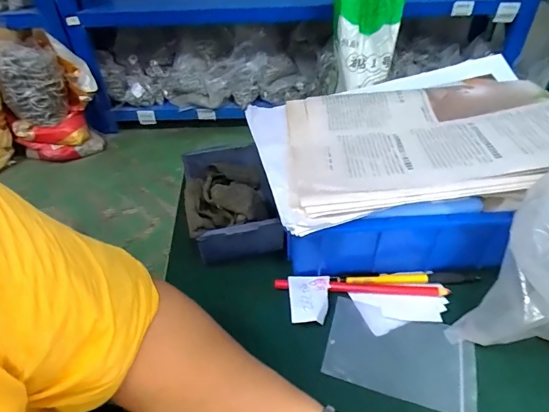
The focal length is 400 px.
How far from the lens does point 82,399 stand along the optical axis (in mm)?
235

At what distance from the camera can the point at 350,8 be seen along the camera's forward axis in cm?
144.6

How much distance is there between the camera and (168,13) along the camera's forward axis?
2.15 m

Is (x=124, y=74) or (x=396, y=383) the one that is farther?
(x=124, y=74)

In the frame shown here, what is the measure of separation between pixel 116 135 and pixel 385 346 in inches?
89.43

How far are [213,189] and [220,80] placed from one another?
1.81 m

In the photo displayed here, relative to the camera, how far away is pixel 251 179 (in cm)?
50.6

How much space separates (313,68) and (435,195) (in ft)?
6.15

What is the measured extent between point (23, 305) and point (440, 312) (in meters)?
0.34

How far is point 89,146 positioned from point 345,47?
1443 mm

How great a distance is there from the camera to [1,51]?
7.003ft

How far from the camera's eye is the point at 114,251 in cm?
30.1

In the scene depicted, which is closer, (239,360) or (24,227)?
(24,227)

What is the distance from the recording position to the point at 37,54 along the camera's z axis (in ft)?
7.18

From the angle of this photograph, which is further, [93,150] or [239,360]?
[93,150]

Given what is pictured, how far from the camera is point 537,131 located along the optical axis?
1.192ft

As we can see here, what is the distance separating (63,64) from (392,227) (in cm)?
256.2

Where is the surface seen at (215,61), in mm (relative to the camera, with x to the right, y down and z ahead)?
(-328, -801, 2198)

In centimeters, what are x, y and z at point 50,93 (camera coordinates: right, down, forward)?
(-120.7, -60.4, 213.9)

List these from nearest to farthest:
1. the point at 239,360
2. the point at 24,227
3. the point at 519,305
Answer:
the point at 24,227 < the point at 239,360 < the point at 519,305

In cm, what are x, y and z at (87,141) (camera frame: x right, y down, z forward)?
(-100.6, -34.4, 213.2)

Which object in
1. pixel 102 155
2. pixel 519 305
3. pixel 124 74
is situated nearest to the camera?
pixel 519 305

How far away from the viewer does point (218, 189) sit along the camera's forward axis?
420 millimetres
